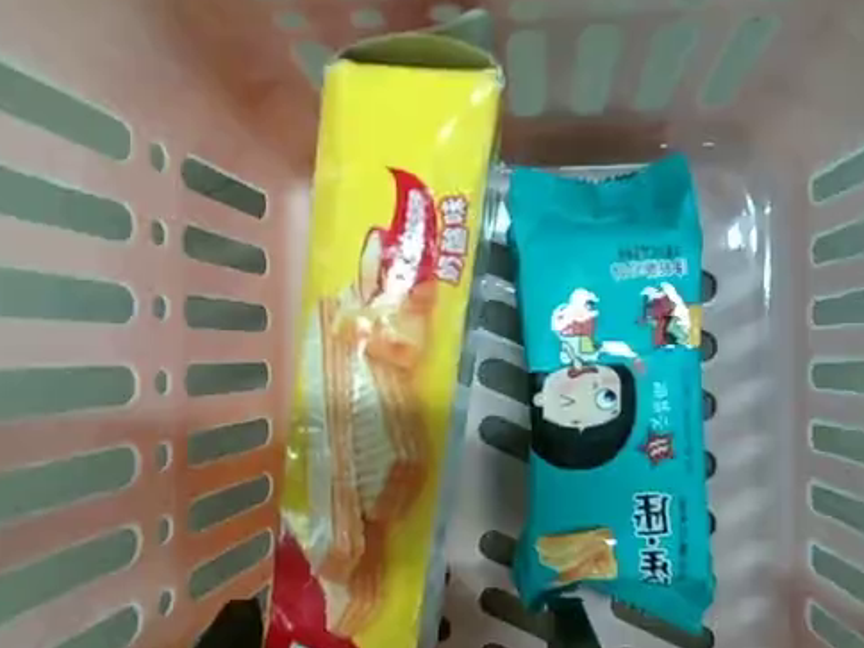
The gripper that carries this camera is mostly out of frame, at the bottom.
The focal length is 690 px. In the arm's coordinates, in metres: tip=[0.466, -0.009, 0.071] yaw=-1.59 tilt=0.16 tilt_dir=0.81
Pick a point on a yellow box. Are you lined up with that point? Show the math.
Yellow box: pixel (384, 356)
Where the gripper would land: (409, 618)
Offset right in the picture ≈ 0.002 m
Offset up in the picture ≈ 0.059 m
Picture right, in the arm's axes = (cos(yaw), sin(yaw)) = (cos(-1.59), sin(-1.59)) = (-0.019, -1.000)
Picture up, in the arm's axes = (-sin(yaw), cos(yaw)) = (1.000, -0.019)
Move = offset right * picture right + offset up * picture up = 0.002 * (-0.019, -1.000) + 0.059 * (1.000, -0.019) = (0.059, -0.003) m
New position = tip + move = (0.466, -0.009) + (0.059, -0.003) = (0.525, -0.012) m
Length of the move = sqrt(0.059^2 + (-0.003)^2) = 0.059 m
Lined up (within 0.02 m)? 0.059 >= 0.02, so no
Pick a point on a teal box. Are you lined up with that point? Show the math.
Teal box: pixel (614, 409)
Where the gripper would land: (409, 618)
Offset right in the picture ≈ 0.049 m
Offset up in the picture ≈ 0.045 m
Picture right, in the arm's axes = (cos(yaw), sin(yaw)) = (cos(-1.59), sin(-1.59)) = (-0.019, -1.000)
Picture up, in the arm's axes = (-sin(yaw), cos(yaw)) = (1.000, -0.019)
Move = offset right * picture right + offset up * picture up = 0.049 * (-0.019, -1.000) + 0.045 * (1.000, -0.019) = (0.044, -0.050) m
New position = tip + move = (0.466, -0.009) + (0.044, -0.050) = (0.510, -0.059) m
Length of the move = sqrt(0.044^2 + (-0.050)^2) = 0.067 m
Lined up (within 0.02 m)? 0.067 >= 0.02, so no
